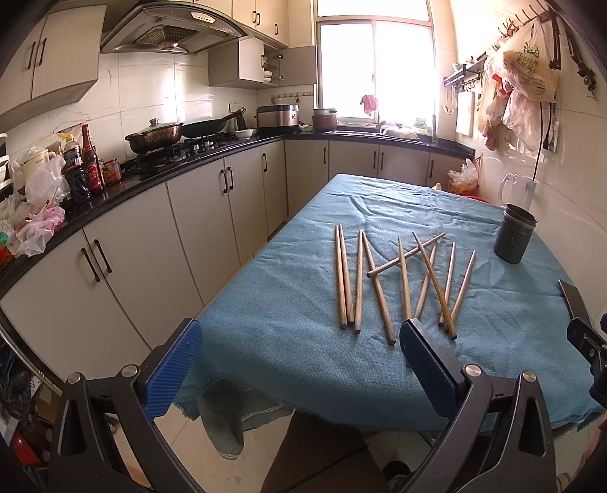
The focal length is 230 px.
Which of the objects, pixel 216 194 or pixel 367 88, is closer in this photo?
pixel 216 194

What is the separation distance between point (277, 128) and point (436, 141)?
1.35 metres

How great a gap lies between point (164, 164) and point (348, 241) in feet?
3.02

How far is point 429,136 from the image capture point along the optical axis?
1644mm

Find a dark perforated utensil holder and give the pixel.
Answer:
[513,238]

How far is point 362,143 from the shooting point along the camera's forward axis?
1477 millimetres

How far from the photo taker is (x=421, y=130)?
1688 millimetres

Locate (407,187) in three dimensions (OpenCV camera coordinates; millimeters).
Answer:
(338, -208, 670)

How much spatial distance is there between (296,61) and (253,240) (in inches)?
69.52

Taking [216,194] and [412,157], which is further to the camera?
[412,157]

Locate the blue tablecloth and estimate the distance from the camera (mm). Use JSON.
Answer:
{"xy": [303, 341], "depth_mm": 221}

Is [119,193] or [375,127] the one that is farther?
[375,127]

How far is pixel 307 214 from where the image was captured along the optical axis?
0.48 metres

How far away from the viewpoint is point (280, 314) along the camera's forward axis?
25.6 cm

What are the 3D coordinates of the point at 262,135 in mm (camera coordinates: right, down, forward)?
(-295, -892, 1595)

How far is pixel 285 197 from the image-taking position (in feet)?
6.21

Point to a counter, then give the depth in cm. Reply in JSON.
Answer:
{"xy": [160, 178], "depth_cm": 73.1}

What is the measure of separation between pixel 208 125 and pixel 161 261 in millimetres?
833

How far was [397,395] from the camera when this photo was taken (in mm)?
164

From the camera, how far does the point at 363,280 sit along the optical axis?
11.93 inches
